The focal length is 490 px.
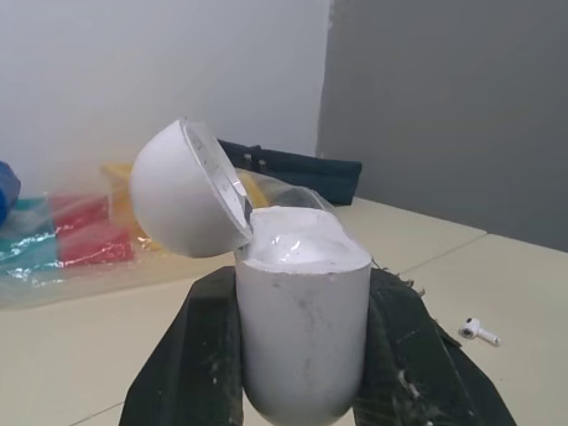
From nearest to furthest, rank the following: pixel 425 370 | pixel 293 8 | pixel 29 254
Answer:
pixel 425 370 < pixel 29 254 < pixel 293 8

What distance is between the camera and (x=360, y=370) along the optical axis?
75 mm

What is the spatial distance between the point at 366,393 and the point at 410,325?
0.01 metres

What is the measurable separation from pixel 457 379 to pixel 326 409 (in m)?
0.02

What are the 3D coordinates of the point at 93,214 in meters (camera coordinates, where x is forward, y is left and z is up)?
(0.469, 0.188, -0.002)

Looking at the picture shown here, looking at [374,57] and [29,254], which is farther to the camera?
[374,57]

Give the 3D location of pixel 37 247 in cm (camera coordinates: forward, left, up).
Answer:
(41.9, 22.0, -3.0)

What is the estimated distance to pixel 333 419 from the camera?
74 millimetres

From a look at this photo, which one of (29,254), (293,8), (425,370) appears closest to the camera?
(425,370)

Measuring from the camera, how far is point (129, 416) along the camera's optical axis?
2.30 inches

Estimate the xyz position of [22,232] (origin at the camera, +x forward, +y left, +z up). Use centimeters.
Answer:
(43.2, 24.1, -1.8)

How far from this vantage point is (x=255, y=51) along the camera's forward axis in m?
0.82

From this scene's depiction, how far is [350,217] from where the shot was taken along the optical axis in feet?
2.48

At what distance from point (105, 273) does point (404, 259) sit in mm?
332

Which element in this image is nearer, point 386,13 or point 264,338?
point 264,338

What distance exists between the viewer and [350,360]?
7.3 cm

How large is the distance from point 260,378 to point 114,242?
0.42m

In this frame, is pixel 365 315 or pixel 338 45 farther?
pixel 338 45

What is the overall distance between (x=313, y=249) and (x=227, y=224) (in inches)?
0.52

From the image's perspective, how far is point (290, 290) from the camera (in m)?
0.07

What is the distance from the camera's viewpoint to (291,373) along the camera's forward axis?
0.230 ft

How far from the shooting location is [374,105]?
2.916 feet

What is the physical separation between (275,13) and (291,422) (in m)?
0.83
